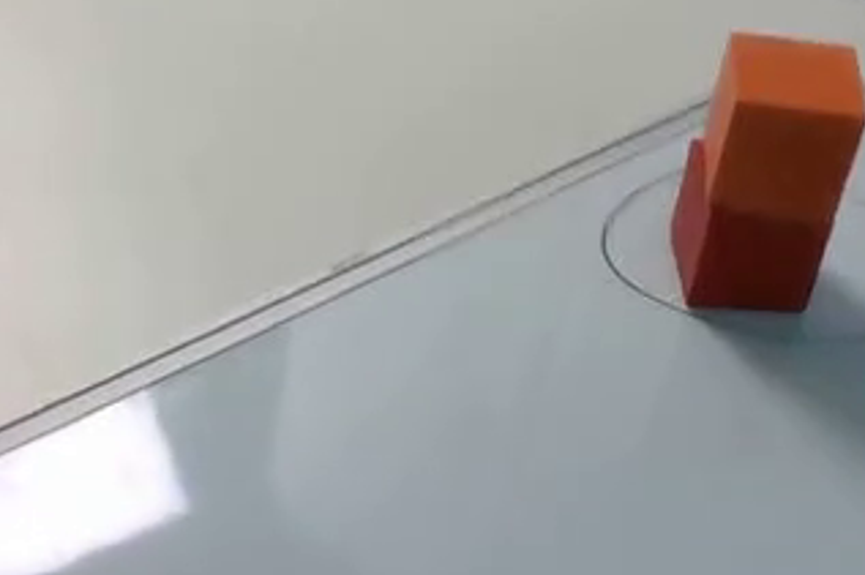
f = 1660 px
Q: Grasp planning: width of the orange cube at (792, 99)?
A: 5.5cm, roughly.
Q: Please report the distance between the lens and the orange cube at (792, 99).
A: It's about 61.1cm away.
